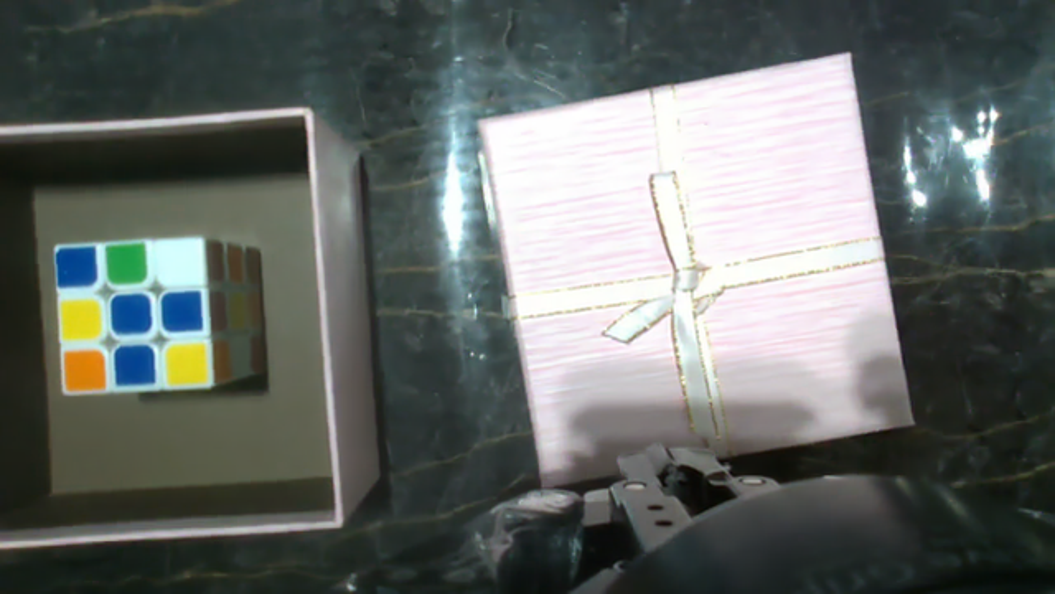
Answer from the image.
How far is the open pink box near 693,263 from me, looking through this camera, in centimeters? 29.4 cm.
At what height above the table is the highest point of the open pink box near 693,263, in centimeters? It reaches 3.6 cm.
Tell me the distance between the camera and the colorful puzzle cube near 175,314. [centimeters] Depth: 27.3 cm.
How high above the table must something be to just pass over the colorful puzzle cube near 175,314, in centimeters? Its top is 5.8 cm up.
